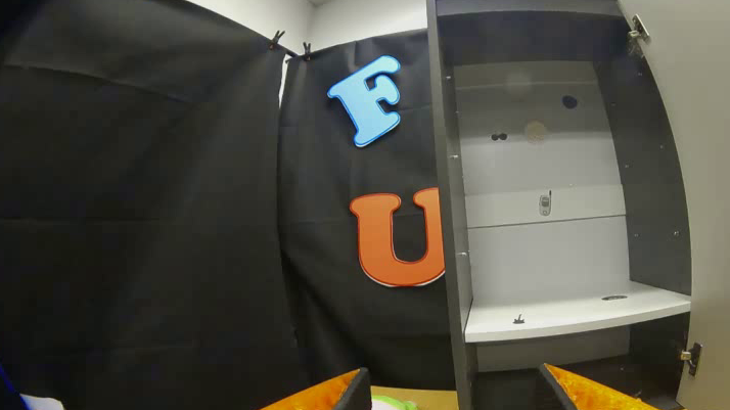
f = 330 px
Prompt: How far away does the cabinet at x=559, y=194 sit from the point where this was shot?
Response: 58.0 centimeters

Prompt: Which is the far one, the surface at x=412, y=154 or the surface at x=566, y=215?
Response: The surface at x=412, y=154

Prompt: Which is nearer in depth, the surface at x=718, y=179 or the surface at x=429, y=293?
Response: The surface at x=718, y=179

